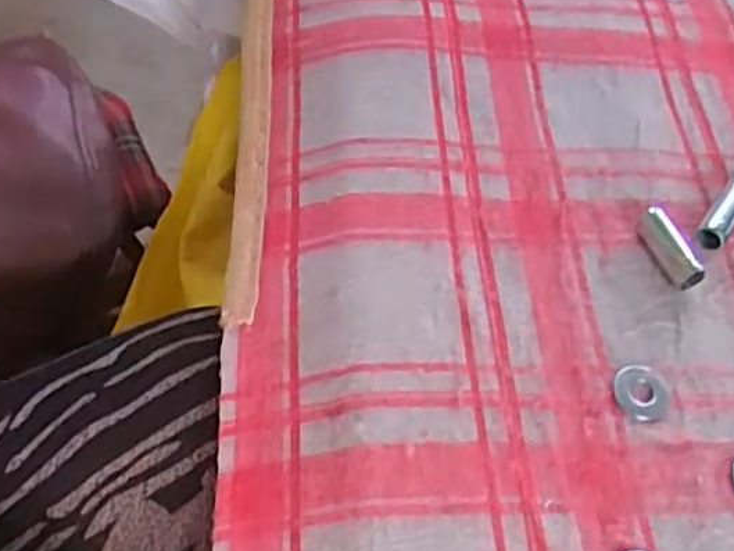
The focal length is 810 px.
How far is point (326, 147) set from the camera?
1.038 feet

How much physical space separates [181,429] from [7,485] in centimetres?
5.9

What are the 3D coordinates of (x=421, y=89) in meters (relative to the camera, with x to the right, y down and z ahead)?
(0.022, -0.075, 0.328)

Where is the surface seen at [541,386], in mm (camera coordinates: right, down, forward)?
(57, 36, 263)

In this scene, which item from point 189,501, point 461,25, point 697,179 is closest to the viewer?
point 189,501

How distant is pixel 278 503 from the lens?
0.819ft

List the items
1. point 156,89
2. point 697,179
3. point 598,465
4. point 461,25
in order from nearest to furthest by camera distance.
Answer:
point 598,465 → point 697,179 → point 461,25 → point 156,89

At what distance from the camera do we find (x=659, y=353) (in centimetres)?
27.2

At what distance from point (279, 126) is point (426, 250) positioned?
0.088 meters

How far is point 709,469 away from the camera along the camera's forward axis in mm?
251

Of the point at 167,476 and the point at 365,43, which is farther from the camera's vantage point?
the point at 365,43

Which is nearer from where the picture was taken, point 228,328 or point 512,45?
point 228,328

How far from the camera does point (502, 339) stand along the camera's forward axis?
0.273 meters

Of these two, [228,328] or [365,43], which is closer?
[228,328]

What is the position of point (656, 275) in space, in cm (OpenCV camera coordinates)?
(10.4, 0.0, 28.9)

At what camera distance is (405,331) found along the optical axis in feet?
0.885

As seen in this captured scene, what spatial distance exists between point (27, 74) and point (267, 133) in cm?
37.6

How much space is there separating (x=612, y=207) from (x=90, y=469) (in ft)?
0.692

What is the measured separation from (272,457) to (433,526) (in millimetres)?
56

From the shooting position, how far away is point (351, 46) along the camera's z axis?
34.0cm

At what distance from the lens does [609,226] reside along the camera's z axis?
303 millimetres

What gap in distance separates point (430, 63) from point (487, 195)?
0.068 meters

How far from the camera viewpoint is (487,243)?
29.5 centimetres
